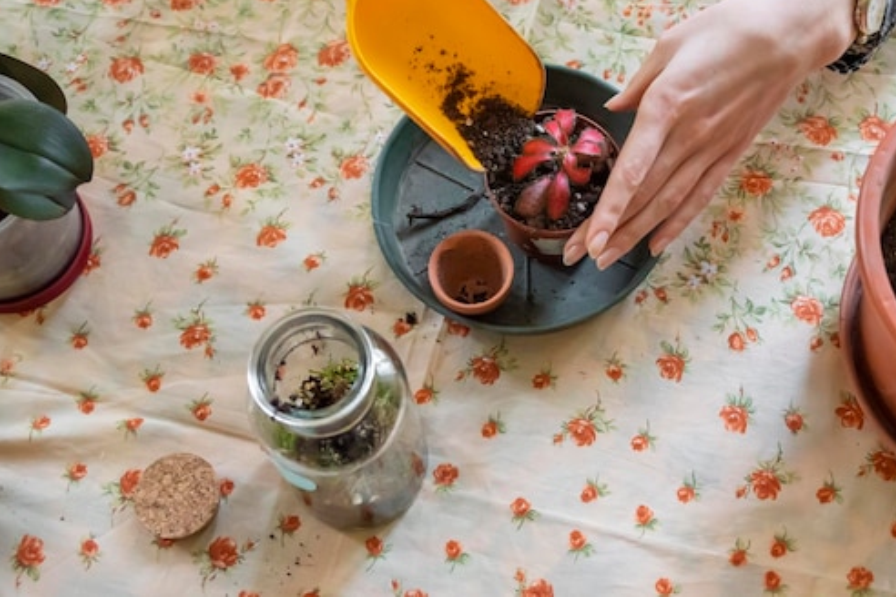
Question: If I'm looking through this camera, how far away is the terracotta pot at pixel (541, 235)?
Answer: ~768 mm

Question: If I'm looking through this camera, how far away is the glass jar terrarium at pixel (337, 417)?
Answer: ~656 mm

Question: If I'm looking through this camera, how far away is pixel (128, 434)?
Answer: ~768 mm

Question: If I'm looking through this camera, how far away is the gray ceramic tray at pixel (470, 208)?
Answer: ~832 mm

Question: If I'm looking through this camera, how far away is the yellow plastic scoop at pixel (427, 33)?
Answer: ~818 mm

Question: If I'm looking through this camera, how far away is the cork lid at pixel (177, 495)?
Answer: ~745 mm

